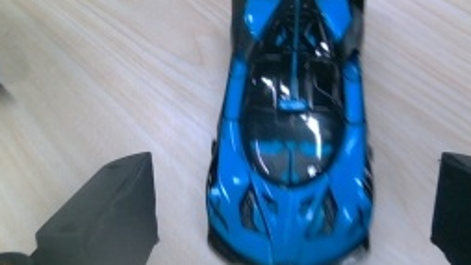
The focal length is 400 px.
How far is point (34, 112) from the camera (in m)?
0.21
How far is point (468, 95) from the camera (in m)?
0.20
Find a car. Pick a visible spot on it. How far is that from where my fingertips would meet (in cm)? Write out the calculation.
Where the fingertips would meet: at (290, 176), depth ≈ 11.2 cm
Car: at (290, 184), depth ≈ 15.9 cm
Ahead = object depth − fingertip depth = 15.9 − 11.2 = 4.7 cm
Right of the fingertips ≈ 0.3 cm
Down from the fingertips ≈ 0.6 cm
Total distance = √(ahead² + right² + down²) = √(4.7² + 0.3² + 0.6²) = 4.7 cm
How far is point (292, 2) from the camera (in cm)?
20.0
